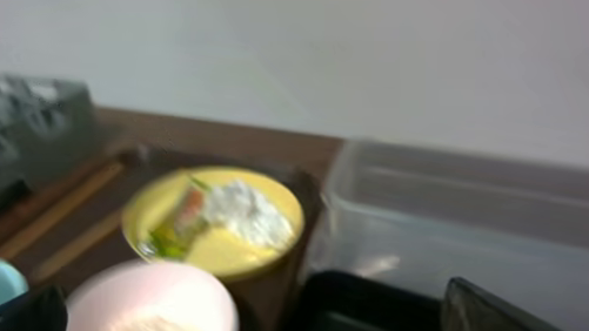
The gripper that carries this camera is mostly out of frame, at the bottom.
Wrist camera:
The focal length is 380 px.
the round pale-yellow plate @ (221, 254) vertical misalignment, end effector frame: Down: 15.4 cm
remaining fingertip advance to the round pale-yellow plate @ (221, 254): 23.5 cm
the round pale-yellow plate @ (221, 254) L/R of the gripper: Left
